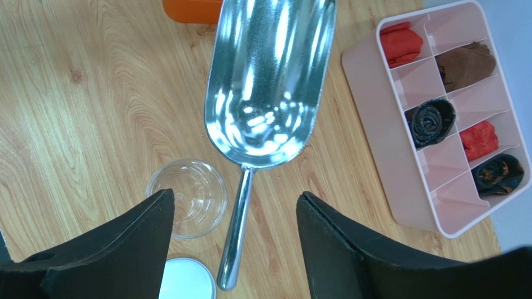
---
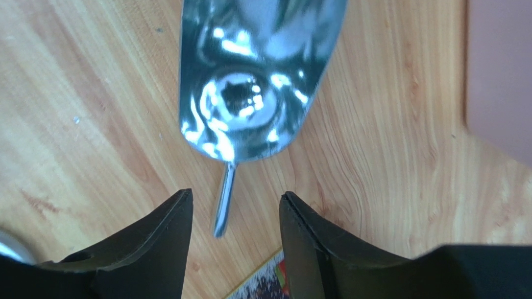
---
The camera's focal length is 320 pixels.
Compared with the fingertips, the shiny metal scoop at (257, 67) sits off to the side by 1 centimetre to the right.
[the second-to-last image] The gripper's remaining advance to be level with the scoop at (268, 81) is 5 centimetres.
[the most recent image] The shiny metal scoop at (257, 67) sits 14 centimetres from the camera.
